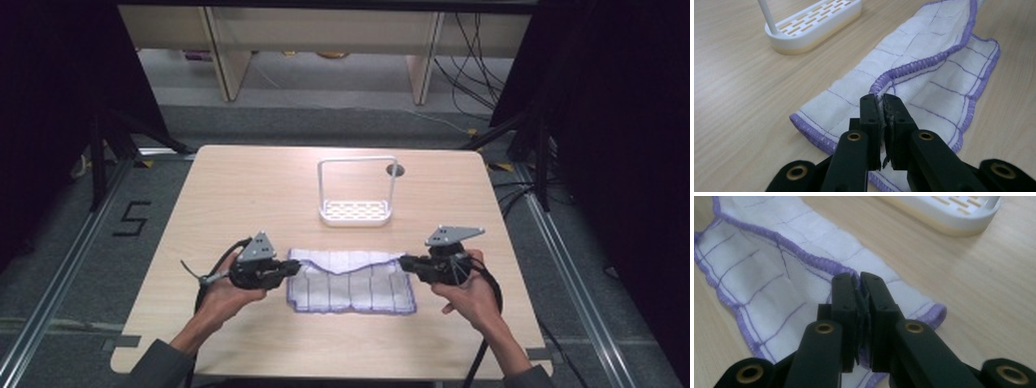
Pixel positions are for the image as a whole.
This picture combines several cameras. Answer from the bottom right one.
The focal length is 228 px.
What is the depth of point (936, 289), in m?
0.199
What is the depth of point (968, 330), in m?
0.177
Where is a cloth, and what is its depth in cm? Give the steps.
Position in the image: (768, 260)
Edges: (749, 349), (841, 228)
Span in the image = sqrt((841 - 749)^2 + (349 - 228)^2) = 152 px
True span: about 14.7 cm
Distance from the camera = focal length * true span / span in the image = 228 * 14.7 / 152 = 22.1 cm
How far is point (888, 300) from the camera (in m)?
0.083
